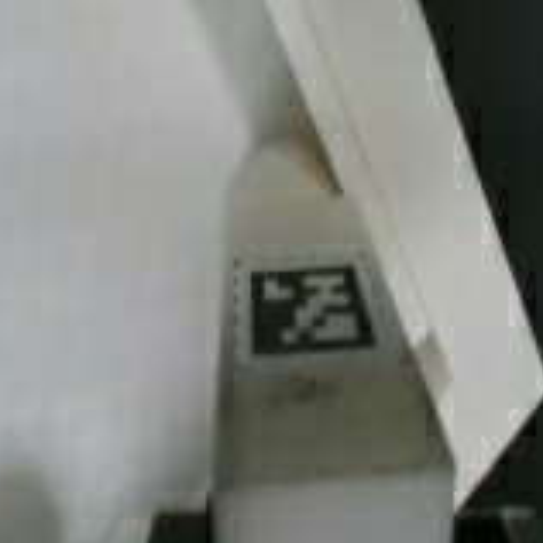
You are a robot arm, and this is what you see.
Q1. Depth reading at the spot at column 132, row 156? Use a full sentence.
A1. The spot at column 132, row 156 appears at a camera distance of 0.148 meters.

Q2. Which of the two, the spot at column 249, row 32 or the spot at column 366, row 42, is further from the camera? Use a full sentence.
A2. Between the spot at column 249, row 32 and the spot at column 366, row 42, the one lying at greater depth is the spot at column 249, row 32.

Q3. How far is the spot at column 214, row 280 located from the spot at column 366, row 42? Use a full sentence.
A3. Between the spot at column 214, row 280 and the spot at column 366, row 42, the distance is 0.061 meters.

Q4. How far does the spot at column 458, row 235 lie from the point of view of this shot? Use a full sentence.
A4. In this image, the depth of the spot at column 458, row 235 is roughly 0.132 meters.

